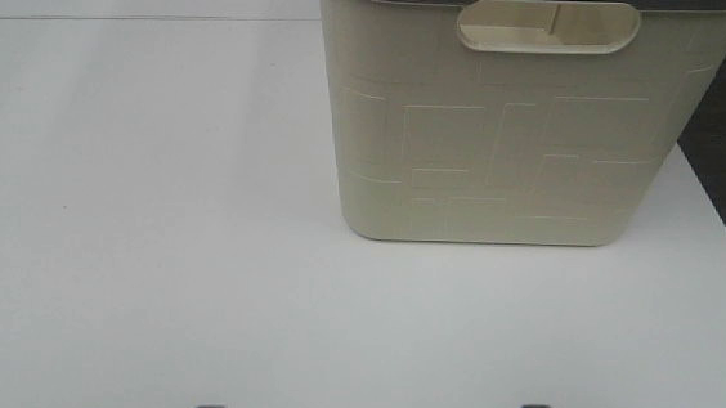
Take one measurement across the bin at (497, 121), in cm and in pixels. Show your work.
Physical size ≈ 21.7 cm
Opposite edges: (334, 122), (685, 122)
Size in the image = 685 − 334 = 351 px
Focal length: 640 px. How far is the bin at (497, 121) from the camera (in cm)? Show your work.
Depth = focal length × physical size ÷ size in the image = 640 × 21.7 ÷ 351 = 39.6 cm
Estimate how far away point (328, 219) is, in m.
0.506
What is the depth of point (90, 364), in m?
0.415
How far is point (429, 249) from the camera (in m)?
0.488
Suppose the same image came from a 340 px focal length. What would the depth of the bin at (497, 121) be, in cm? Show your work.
Depth = focal length × physical size ÷ size in the image = 340 × 21.7 ÷ 351 = 21.0 cm
